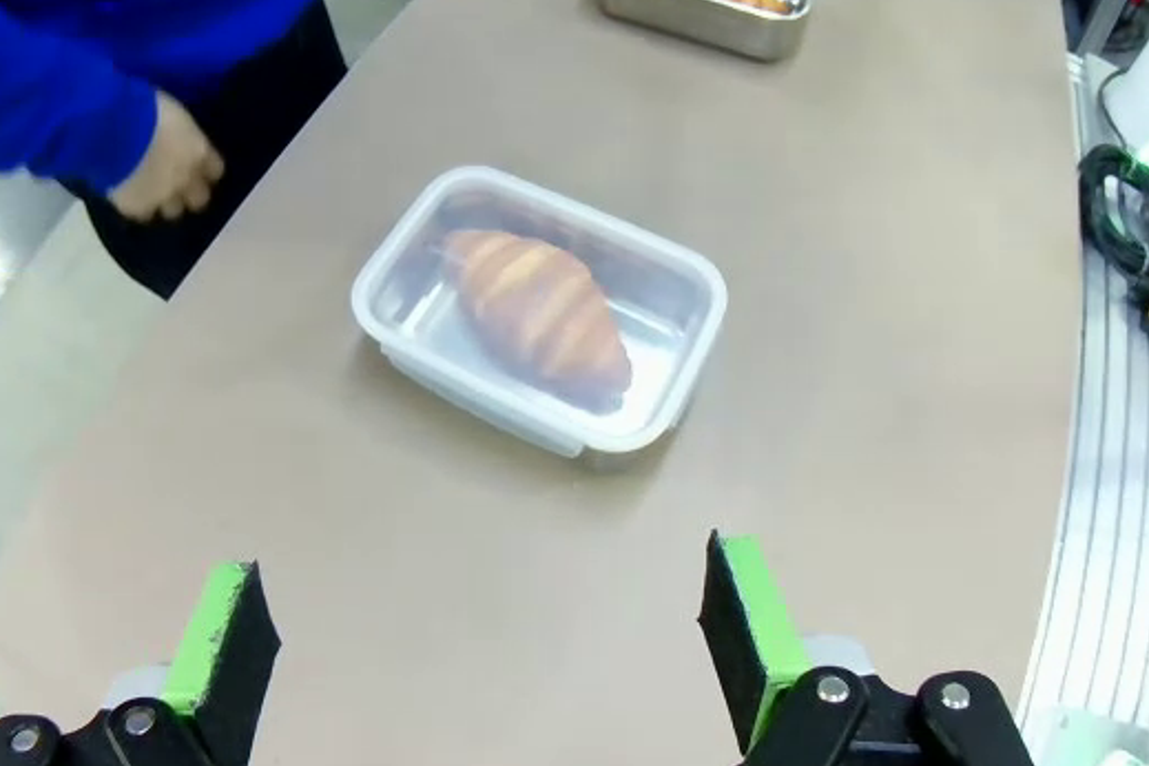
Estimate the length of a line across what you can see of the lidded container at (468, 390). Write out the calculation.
Physical span ≈ 19.9 cm
Opposite edges: (377, 247), (697, 382)
Span in pixels = sqrt((697 - 377)^2 + (382 - 247)^2) = 347 px
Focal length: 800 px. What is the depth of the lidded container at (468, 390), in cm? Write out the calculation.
Depth = focal length * physical span / span in pixels = 800 * 19.9 / 347 = 45.9 cm
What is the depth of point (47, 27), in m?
0.472
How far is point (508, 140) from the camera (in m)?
0.575
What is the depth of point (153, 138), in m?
0.517
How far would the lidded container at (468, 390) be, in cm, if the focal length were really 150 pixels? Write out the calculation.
Depth = focal length * physical span / span in pixels = 150 * 19.9 / 347 = 8.6 cm
